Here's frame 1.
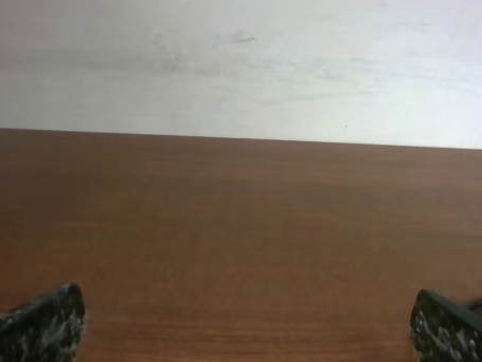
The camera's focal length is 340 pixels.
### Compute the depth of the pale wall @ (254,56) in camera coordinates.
Maybe 56.0 cm.

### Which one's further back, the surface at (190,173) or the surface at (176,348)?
It would be the surface at (190,173).

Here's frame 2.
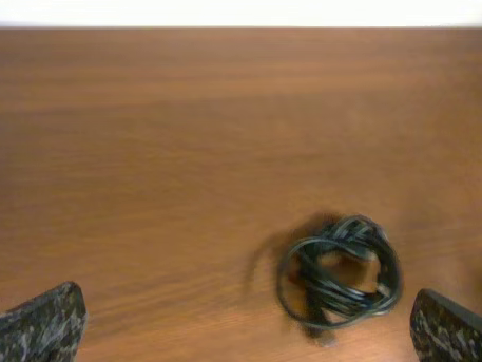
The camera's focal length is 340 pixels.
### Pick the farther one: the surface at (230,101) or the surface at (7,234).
The surface at (230,101) is further away.

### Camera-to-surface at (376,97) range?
The depth is 51.9 cm.

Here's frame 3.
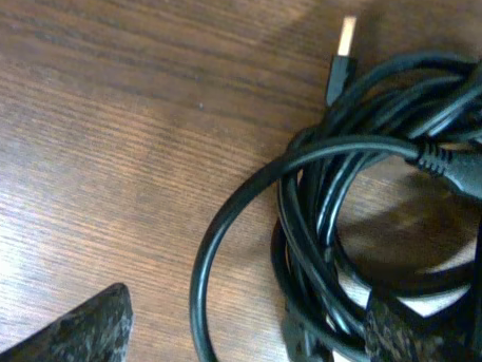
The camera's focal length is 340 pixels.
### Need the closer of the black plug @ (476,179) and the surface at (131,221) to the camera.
the black plug @ (476,179)

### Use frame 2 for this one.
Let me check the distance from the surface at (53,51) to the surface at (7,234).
Around 23.7 cm, point to point.

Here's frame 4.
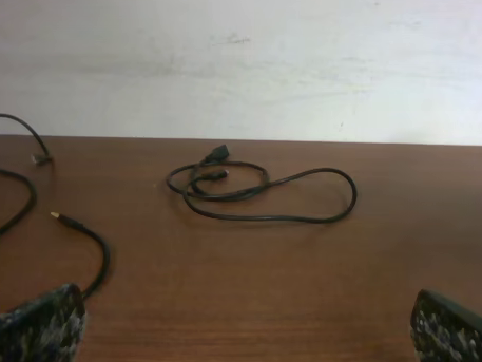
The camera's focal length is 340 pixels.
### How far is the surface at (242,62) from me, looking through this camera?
Estimated at 56.6 cm.

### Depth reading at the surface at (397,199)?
About 45.8 cm.

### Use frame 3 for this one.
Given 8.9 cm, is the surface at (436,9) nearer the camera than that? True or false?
False

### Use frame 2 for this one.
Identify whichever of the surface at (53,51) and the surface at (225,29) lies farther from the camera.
Probably the surface at (225,29).

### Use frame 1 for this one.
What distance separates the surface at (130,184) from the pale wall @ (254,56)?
roughly 28.3 cm

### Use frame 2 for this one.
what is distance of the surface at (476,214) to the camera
It's about 45.7 cm away.

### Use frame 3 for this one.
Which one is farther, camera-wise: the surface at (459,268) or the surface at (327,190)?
The surface at (459,268), it's more distant.

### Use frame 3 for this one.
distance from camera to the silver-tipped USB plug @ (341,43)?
It's roughly 13.4 cm from the lens.

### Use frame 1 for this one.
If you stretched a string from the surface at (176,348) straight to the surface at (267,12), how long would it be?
Around 47.8 cm.

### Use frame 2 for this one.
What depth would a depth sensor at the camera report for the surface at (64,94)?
41.2 cm from the camera.

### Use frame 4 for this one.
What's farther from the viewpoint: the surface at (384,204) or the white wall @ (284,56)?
The white wall @ (284,56) is farther.

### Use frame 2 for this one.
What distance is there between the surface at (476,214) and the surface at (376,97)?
Somewhere around 21.9 cm.

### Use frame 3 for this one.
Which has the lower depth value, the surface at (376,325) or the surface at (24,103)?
The surface at (376,325), I think.

